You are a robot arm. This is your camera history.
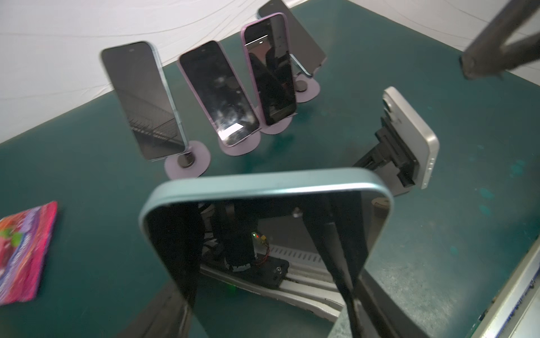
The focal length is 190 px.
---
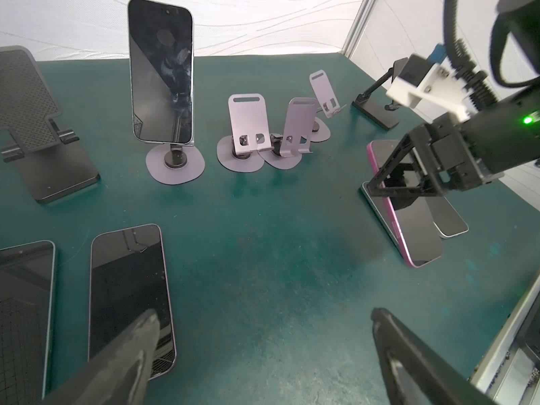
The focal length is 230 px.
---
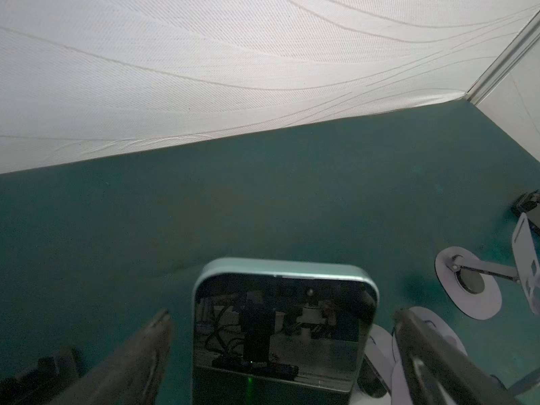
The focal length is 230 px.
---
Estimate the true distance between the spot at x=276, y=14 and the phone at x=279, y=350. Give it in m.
0.297 m
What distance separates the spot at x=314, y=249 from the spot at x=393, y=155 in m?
0.237 m
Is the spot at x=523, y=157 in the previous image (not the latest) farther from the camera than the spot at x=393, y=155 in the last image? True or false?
false
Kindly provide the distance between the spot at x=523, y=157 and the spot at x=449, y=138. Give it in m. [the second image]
0.055 m
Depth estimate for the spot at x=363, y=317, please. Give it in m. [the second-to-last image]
0.291 m
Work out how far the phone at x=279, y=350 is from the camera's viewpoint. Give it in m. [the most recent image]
0.093 m
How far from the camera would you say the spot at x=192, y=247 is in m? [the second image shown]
0.286 m
